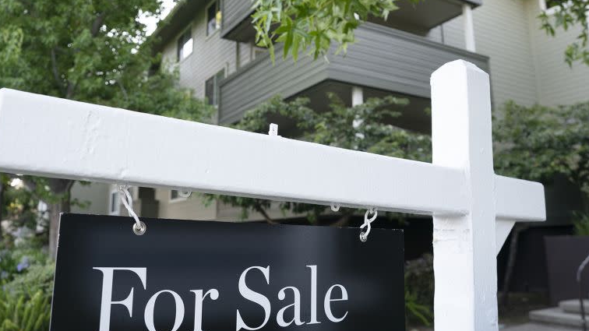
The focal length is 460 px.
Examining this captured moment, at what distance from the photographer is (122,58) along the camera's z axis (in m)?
7.34

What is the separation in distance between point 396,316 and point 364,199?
353mm

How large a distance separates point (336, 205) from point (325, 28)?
7.86 ft

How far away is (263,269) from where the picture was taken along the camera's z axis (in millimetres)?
1008

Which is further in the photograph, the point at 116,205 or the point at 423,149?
the point at 116,205

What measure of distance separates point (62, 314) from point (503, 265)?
1186 centimetres

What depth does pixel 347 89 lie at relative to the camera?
8972mm

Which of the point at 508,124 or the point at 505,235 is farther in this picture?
the point at 508,124

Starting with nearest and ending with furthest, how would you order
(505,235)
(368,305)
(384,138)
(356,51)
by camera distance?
1. (368,305)
2. (505,235)
3. (384,138)
4. (356,51)

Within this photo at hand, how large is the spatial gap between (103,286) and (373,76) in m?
8.49

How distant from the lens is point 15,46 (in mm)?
6192

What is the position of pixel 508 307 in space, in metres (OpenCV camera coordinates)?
(3.96, 2.64, 8.66)

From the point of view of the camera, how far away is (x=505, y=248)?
1106 cm

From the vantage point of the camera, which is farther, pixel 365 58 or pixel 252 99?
pixel 252 99

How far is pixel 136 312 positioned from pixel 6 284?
18.8ft

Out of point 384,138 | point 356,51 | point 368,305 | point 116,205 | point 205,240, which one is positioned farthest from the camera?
point 116,205

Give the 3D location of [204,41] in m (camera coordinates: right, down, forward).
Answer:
(-2.87, -3.93, 14.42)

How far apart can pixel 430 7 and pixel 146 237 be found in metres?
11.2

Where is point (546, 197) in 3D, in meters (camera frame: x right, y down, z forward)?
(5.76, 0.74, 10.80)

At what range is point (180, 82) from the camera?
15.5 metres

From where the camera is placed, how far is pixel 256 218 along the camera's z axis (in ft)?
36.6

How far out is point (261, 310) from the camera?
100 cm

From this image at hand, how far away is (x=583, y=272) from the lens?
792cm
